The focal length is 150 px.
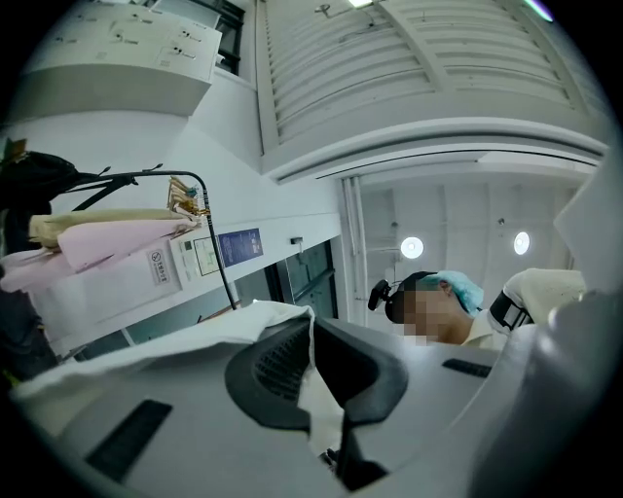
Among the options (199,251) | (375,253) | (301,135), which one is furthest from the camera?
(375,253)

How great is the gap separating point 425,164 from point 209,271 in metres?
4.07

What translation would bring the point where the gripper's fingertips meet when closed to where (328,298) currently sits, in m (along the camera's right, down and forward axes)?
(0.459, 1.347, 3.678)

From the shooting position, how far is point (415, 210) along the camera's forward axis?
3507mm

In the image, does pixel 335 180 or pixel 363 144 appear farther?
pixel 335 180

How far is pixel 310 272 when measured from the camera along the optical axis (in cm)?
310.2

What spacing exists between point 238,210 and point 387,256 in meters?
3.66

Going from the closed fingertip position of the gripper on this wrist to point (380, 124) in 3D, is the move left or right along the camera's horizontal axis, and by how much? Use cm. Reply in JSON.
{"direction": "right", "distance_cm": 50.5}

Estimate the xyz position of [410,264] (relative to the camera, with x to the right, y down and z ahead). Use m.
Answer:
(2.569, 0.475, 3.386)

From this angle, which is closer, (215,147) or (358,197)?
(215,147)

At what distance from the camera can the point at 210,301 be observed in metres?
1.36

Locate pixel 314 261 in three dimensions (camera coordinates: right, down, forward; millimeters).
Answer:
(87, 345, 3281)

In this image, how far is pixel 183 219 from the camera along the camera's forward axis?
1.646ft

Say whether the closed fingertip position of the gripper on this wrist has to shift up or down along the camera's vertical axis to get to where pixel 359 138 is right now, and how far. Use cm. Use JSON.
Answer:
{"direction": "up", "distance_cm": 92.7}

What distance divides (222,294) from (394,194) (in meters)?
4.47

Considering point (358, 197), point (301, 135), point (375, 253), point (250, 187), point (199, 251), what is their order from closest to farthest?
point (199, 251), point (301, 135), point (250, 187), point (358, 197), point (375, 253)

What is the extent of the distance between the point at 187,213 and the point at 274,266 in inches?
63.04

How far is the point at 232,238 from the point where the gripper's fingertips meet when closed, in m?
1.37

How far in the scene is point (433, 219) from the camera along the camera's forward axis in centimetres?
330.6

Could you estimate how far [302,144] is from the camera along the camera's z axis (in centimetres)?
121.7

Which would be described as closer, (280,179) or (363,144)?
(363,144)

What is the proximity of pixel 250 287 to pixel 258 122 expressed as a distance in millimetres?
2174

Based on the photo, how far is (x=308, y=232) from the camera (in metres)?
2.32

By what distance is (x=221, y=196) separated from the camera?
3.859ft

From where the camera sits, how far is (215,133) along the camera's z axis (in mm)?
1069

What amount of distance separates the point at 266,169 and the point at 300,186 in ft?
2.53

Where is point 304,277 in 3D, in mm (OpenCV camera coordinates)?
(-136, 641, 2907)
